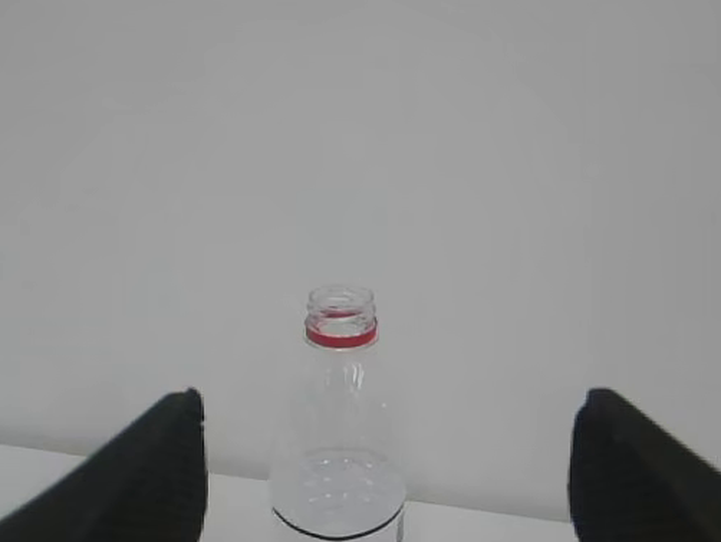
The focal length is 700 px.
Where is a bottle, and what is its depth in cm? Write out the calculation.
Location: (338, 492)
Edge pixels: (273, 462), (395, 462)
Span in pixels = 395 - 273 = 122 px
Physical span ~ 5.8 cm
Distance = focal length * physical span / span in pixels = 700 * 5.8 / 122 = 33.3 cm
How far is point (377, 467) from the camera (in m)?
0.323
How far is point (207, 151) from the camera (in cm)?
46.5
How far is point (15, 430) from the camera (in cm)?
57.4
